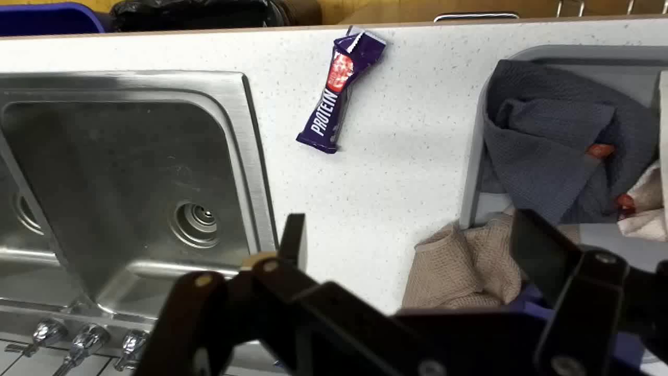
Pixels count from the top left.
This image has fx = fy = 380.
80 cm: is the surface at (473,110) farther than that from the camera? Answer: No.
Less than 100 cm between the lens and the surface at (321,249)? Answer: Yes.
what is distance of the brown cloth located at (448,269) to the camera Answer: 43.9 cm.
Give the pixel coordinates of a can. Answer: Can not visible.
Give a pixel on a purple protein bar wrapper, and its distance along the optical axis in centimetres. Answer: (334,94), 40.1 cm
